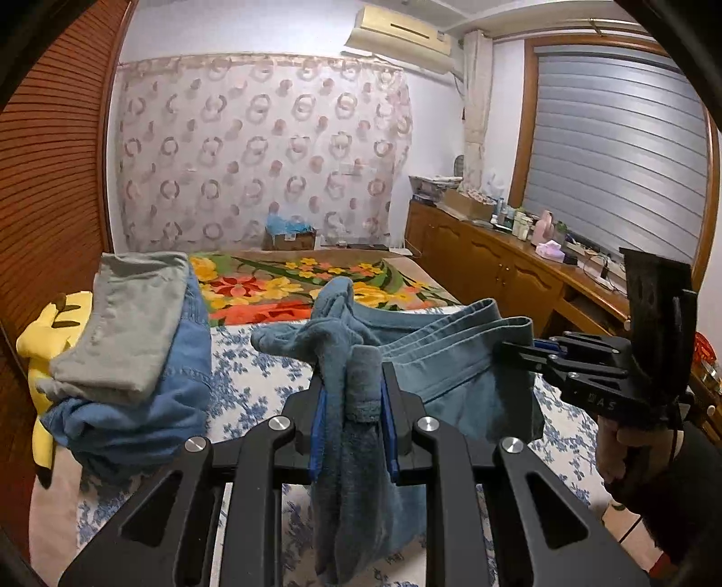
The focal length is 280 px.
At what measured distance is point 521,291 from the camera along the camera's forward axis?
1.35 meters

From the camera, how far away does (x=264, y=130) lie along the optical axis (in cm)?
159.6

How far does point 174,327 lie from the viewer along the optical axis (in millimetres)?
222

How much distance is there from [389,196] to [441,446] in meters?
2.27

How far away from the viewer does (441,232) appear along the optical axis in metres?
1.94

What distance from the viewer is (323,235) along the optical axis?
2.12 m

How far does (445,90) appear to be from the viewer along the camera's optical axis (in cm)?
179.7

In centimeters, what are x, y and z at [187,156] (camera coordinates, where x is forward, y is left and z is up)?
(147.4, 115.5, 101.4)

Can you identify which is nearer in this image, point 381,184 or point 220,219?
point 220,219

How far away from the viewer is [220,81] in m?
1.29

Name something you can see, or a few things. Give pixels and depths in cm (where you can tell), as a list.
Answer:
- cluttered sideboard [519,271]: 135.5 cm
- yellow toy [41,343]

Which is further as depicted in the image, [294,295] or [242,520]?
[294,295]

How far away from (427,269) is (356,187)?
33.33 inches

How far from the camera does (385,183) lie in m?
2.07

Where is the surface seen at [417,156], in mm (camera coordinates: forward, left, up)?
(2053, -520, 1227)

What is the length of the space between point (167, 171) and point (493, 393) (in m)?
2.15

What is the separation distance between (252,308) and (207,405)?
0.75 metres

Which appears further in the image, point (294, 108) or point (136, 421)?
point (294, 108)
